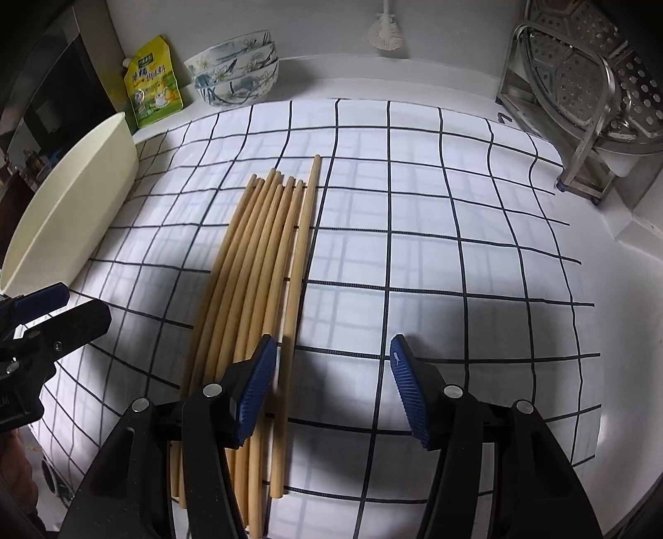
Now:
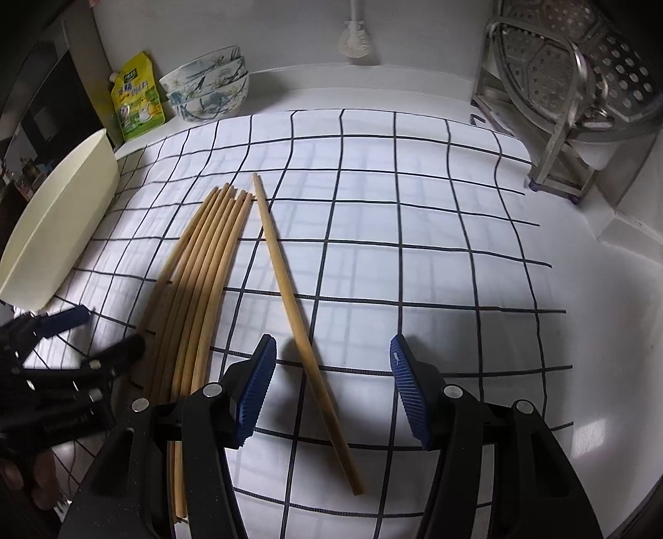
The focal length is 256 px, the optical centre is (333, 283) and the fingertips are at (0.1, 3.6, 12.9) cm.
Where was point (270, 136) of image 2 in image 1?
[312, 123]
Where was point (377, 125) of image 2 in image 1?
[422, 120]
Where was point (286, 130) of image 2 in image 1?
[328, 118]
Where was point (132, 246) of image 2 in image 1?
[163, 234]
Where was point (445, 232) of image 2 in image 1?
[494, 227]
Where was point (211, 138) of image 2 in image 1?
[245, 123]
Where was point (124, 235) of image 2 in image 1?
[151, 222]
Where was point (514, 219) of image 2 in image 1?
[548, 218]
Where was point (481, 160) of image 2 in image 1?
[518, 160]
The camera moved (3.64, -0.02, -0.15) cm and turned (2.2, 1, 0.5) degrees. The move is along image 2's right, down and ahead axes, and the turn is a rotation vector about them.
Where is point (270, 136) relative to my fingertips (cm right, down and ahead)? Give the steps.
Match in image 1: (312, 123)
Lens distortion: too large to triangulate
Estimated depth ≈ 21.4 cm
Right of the camera ≈ -6.1 cm
Down from the camera ≈ -14.3 cm
Offset = (right, down, depth) − fingertips = (-6.1, -14.3, 21.4) − (0.1, 3.6, 12.9) = (-6.2, -17.9, 8.5) cm
Would closing now pinch that exact spot? no
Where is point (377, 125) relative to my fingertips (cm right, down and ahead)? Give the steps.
Match in image 1: (422, 120)
Lens distortion: too large to triangulate
Estimated depth ≈ 18.9 cm
Right of the camera ≈ 3.8 cm
Down from the camera ≈ -13.6 cm
Offset = (right, down, depth) − fingertips = (3.8, -13.6, 18.9) − (0.1, 3.6, 12.9) = (3.7, -17.2, 6.0) cm
Would closing now pinch that exact spot? no
